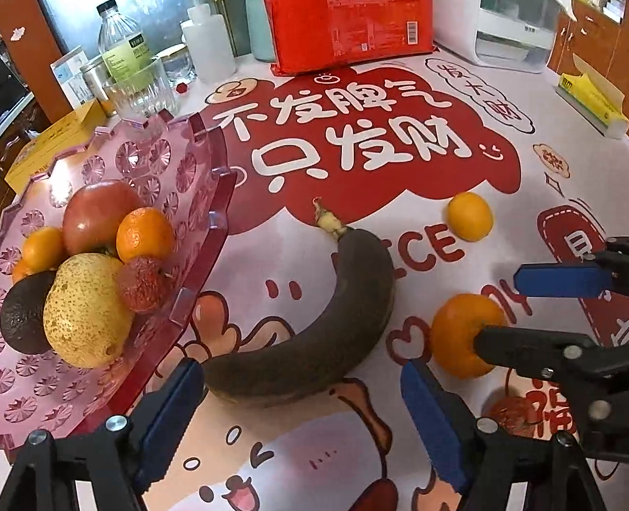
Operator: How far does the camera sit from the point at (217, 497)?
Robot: 12.0 centimetres
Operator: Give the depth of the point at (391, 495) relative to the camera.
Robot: 11.8 centimetres
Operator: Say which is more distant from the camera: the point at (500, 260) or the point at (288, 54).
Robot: the point at (288, 54)
